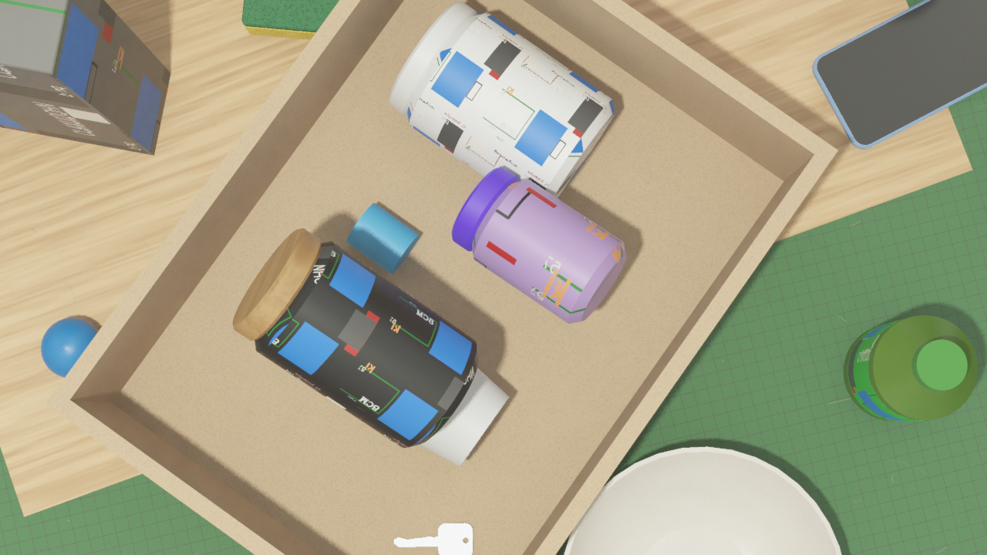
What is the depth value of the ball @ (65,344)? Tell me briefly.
About 1153 mm.
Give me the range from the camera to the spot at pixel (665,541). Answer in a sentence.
I'd estimate 1176 mm.
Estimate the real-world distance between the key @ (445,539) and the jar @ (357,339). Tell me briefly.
About 210 mm, straight-line.
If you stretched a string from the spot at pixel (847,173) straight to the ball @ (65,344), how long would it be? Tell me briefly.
Around 528 mm, point to point.
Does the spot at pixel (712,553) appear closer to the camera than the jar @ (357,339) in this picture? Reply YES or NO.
NO
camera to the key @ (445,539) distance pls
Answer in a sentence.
It's about 1174 mm away.
